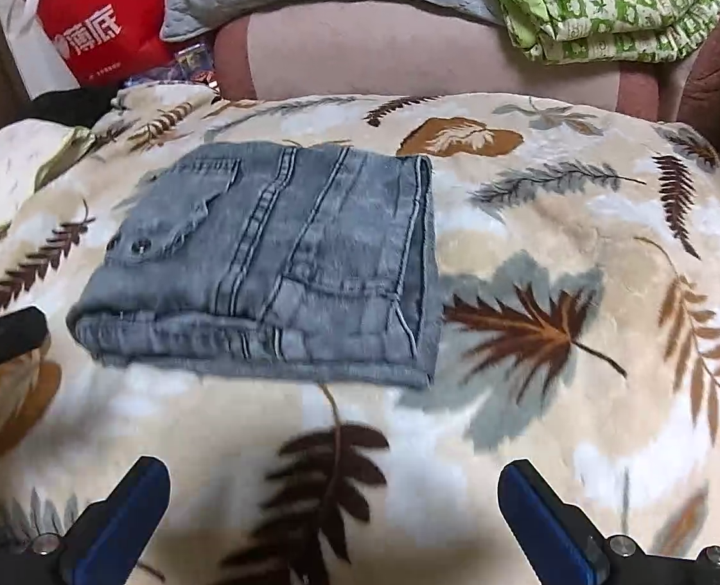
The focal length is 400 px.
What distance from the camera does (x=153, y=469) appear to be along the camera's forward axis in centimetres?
8.8

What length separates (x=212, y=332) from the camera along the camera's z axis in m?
0.191

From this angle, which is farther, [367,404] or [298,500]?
[367,404]

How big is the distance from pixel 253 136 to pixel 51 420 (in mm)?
392

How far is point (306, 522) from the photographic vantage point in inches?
6.05

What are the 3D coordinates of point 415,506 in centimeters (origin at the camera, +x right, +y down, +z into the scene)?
(2.7, 9.4, 15.6)

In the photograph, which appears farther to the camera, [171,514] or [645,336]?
[645,336]

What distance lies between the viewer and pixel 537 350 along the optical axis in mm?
210

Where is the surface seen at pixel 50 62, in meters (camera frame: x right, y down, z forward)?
(-0.922, -0.768, 0.784)

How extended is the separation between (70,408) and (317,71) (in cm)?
59.9

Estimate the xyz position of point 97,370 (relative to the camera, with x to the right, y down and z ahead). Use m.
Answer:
(-0.174, 0.047, 0.217)

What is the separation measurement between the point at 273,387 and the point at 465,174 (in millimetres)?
261

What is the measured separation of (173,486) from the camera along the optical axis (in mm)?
165

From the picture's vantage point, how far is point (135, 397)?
20.2 centimetres

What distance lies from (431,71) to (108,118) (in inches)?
24.04

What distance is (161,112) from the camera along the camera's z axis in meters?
0.580

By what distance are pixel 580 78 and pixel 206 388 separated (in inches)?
25.93

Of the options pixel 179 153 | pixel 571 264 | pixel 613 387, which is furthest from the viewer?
pixel 179 153

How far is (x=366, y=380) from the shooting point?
0.672 feet

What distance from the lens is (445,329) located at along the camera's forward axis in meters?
0.225

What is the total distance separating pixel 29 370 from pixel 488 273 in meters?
0.341

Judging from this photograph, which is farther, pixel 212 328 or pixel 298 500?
pixel 212 328

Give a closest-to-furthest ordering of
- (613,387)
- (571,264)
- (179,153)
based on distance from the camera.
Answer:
1. (613,387)
2. (571,264)
3. (179,153)
